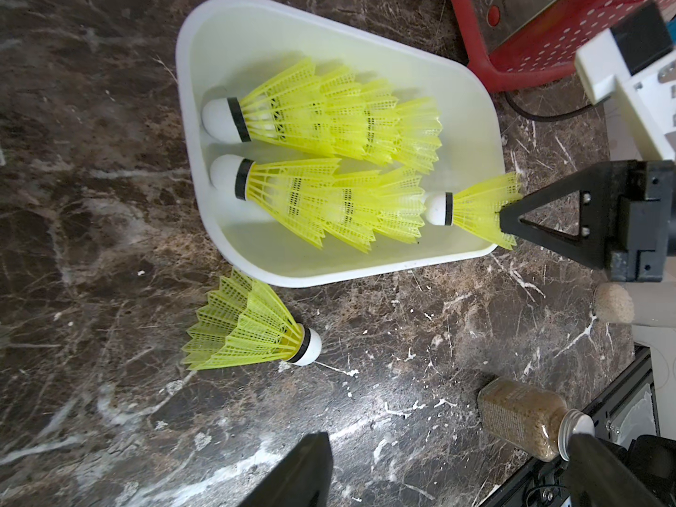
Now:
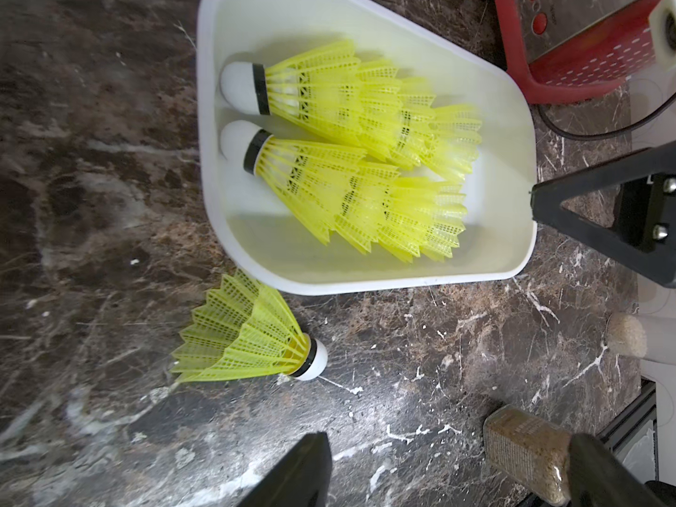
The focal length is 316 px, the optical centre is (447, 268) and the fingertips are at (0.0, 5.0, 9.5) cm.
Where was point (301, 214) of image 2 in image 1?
[286, 219]
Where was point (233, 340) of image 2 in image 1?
[233, 330]
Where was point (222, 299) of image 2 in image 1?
[222, 298]
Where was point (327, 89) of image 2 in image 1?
[297, 109]
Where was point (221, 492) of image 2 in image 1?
[238, 469]
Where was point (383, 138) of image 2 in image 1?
[354, 138]
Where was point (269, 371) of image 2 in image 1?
[269, 357]
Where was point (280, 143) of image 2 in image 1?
[263, 168]
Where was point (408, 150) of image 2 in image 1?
[378, 151]
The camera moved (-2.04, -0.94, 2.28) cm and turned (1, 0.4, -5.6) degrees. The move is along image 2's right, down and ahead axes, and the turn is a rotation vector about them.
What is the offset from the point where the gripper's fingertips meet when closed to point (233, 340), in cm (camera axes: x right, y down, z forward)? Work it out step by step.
Match in image 1: (233, 330)
Lens distortion: small
Corrected for the turn = (233, 330) rotated by (-1, -0.4, 5.6) degrees = (224, 315)
Shift in y = 315 - 340 = -25 px
Pixels from centre = 315 - 268 = 47 px
Depth = (focal length · move down - pixels from centre · move ahead) / shift = (316 · (-0.94) - 47 · 2.28) / (-25) = (-297.04 - 107.16) / (-25) = -404.2 / (-25) = 16.2 cm
Right of the camera ≈ -11.0 cm
Down from the camera ≈ 3.5 cm
Offset = (right, down, depth) - fingertips = (-11.0, 3.5, 16.2) - (0.0, 5.0, 9.5) = (-11.0, -1.5, 6.7) cm
Between the fingers? no
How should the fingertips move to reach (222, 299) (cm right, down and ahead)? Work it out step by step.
Match in image 1: (222, 298)
Lens distortion: small
Corrected for the turn = (222, 298) rotated by (-1, -0.4, 5.6) degrees = (216, 281)
Shift in y = 281 - 299 = -18 px
Pixels from centre = 281 - 268 = 13 px
Depth = (focal length · move down - pixels from centre · move ahead) / shift = (316 · (-0.94) - 13 · 2.28) / (-18) = (-297.04 - 29.64) / (-18) = -326.68 / (-18) = 18.1 cm
Right of the camera = (x - centre x) · depth / focal length = (222 - 447) · 18.1 / 316 = -12.9 cm
Down from the camera = (y - centre y) · depth / focal length = (299 - 268) · 18.1 / 316 = 1.8 cm
Offset = (right, down, depth) - fingertips = (-12.9, 1.8, 18.1) - (0.0, 5.0, 9.5) = (-12.9, -3.2, 8.6) cm
Between the fingers? no
